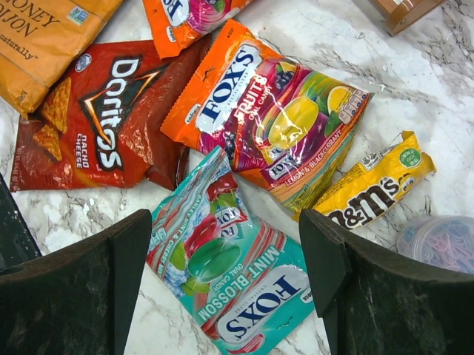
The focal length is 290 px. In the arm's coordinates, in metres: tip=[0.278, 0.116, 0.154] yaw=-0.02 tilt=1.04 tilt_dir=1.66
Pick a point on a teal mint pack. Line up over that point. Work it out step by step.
Teal mint pack: pixel (234, 270)
Spot straight below the gripper: (248, 218)
Offset right in the picture ~ -0.014 m
Offset up in the picture ~ -0.043 m
Picture right, in the arm's axes = (cos(yaw), sin(yaw)) = (cos(-0.02), sin(-0.02)) = (1.000, -0.020)
Picture up, in the arm's axes = (-sin(yaw), cos(yaw)) = (0.020, 1.000)
Move = offset right * picture right + offset up * picture up = -0.014 * (1.000, -0.020) + (-0.043) * (0.020, 1.000) = (-0.015, -0.043) m
Target = tip + move = (0.278, 0.116) + (-0.015, -0.043) = (0.263, 0.073) m
Distance to move = sqrt((-0.015)**2 + (-0.043)**2) = 0.046 m
Lined up before the move (within 0.02 m)? 0.046 >= 0.02, so no
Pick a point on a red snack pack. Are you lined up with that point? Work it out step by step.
Red snack pack: pixel (92, 136)
Spot straight below the gripper: (248, 218)
Offset right in the picture ~ -0.161 m
Offset up in the picture ~ 0.084 m
Picture right, in the arm's axes = (cos(yaw), sin(yaw)) = (cos(-0.02), sin(-0.02)) = (1.000, -0.020)
Picture up, in the arm's axes = (-sin(yaw), cos(yaw)) = (0.020, 1.000)
Move = offset right * picture right + offset up * picture up = -0.161 * (1.000, -0.020) + 0.084 * (0.020, 1.000) = (-0.159, 0.087) m
Target = tip + move = (0.278, 0.116) + (-0.159, 0.087) = (0.119, 0.203) m
Distance to move = sqrt((-0.159)**2 + 0.087**2) = 0.181 m
Lined up (within 0.02 m)? 0.181 >= 0.02, so no
